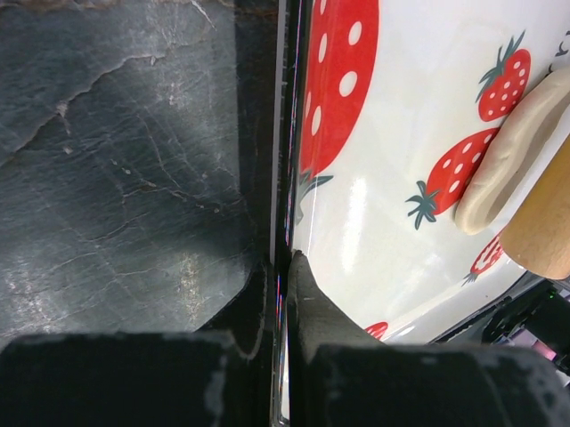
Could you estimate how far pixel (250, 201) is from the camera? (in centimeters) 13.0 cm
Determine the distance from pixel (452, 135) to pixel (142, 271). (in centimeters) 13.8 cm
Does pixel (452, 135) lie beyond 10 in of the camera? Nope
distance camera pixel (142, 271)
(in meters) 0.123 m
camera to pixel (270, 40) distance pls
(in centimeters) 10.1 cm
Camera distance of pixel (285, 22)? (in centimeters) 10.0 cm
